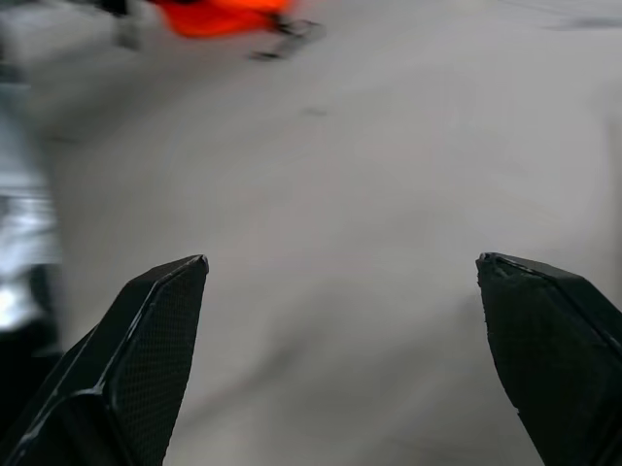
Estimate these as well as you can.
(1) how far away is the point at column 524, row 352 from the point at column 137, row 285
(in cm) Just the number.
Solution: 7.8
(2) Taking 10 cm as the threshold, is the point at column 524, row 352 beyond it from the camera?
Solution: No
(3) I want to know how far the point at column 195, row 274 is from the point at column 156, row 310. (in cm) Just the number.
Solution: 2.2
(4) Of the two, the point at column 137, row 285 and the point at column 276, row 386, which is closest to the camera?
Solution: point at column 137, row 285
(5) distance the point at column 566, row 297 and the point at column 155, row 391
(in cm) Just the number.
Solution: 7.5
